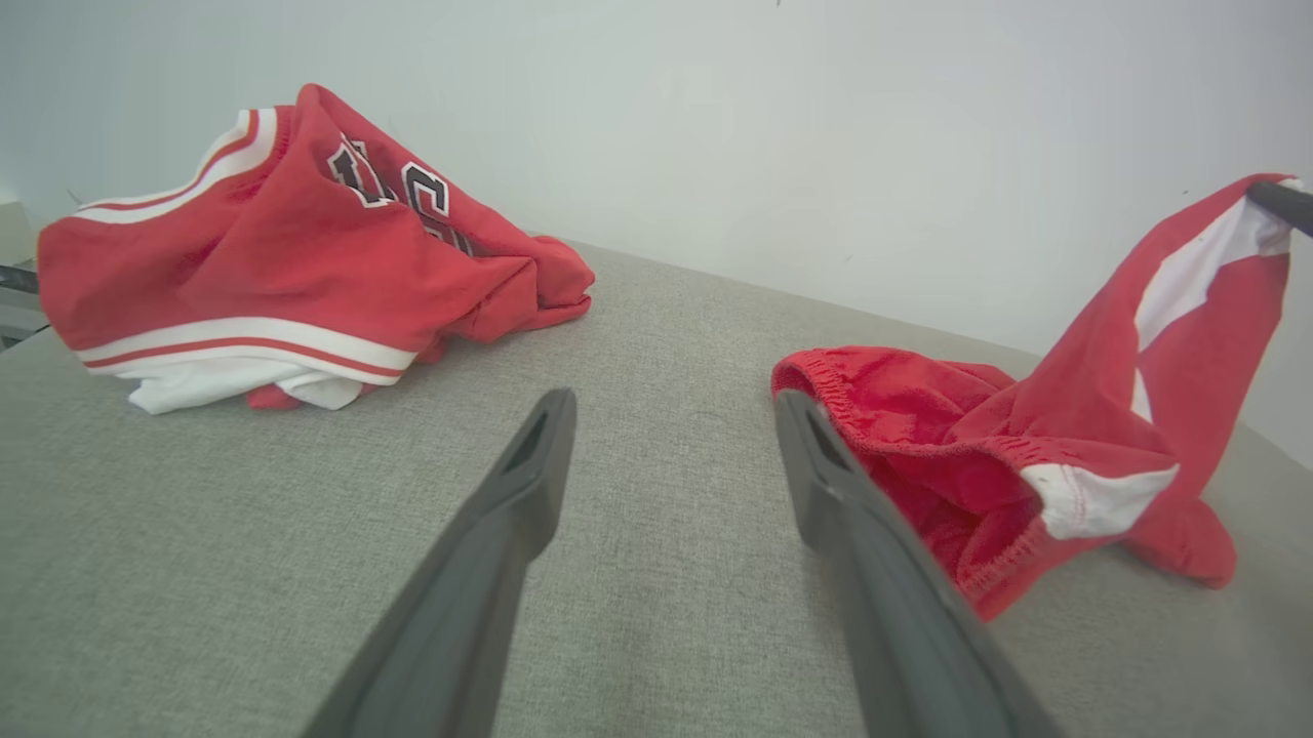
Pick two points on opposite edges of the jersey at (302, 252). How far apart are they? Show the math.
Physical size ≈ 13.8 cm
Endpoints: (248, 110), (358, 396)
Size in pixels = √((358 − 248)² + (396 − 110)²) = 306 px
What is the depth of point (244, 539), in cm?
18.2
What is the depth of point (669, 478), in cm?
24.0
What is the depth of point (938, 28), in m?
0.516
